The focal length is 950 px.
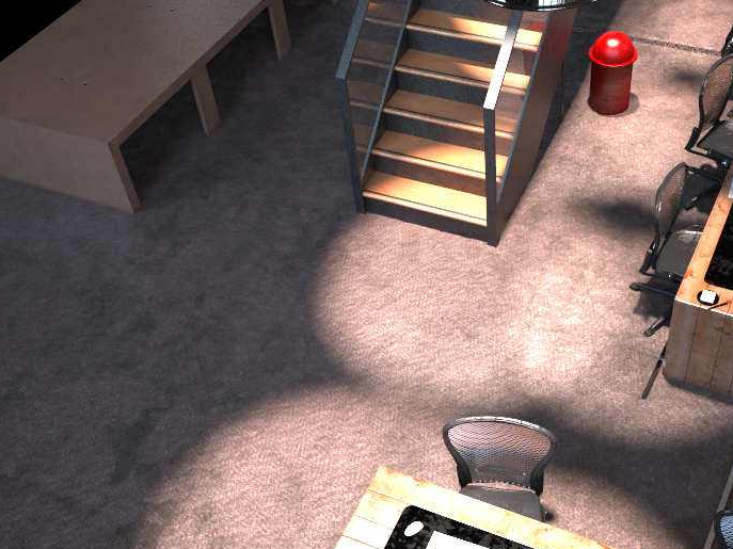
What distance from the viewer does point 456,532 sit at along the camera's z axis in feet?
15.5

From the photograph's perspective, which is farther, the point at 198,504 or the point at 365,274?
the point at 365,274

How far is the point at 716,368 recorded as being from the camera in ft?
19.2

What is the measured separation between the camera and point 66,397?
6617mm

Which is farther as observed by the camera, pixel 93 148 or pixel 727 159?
pixel 93 148

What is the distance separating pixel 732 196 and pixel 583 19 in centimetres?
374

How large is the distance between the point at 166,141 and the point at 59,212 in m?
1.17

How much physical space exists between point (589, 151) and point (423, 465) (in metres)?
3.35

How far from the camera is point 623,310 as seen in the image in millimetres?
6588

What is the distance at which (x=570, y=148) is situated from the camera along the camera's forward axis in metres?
7.94

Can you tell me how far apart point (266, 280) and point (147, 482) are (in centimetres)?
182

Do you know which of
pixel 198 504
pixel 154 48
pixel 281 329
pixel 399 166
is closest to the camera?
pixel 198 504

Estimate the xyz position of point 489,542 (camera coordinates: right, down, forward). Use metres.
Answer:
(0.61, 1.33, 4.66)

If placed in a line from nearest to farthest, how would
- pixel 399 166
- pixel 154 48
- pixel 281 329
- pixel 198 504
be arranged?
pixel 198 504 → pixel 281 329 → pixel 399 166 → pixel 154 48

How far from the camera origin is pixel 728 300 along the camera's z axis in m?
5.59

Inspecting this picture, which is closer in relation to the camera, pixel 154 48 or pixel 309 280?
pixel 309 280

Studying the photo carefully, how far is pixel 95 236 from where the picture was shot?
25.5ft

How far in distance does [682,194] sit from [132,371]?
13.0ft

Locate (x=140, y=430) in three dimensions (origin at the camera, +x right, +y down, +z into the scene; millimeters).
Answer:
(-1480, 1024, 6348)

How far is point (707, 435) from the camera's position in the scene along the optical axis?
578 cm

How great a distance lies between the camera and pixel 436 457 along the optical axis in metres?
5.91

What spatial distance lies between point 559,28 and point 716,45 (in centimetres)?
234

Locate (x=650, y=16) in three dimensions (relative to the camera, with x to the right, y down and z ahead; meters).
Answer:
(2.83, -2.58, 9.27)
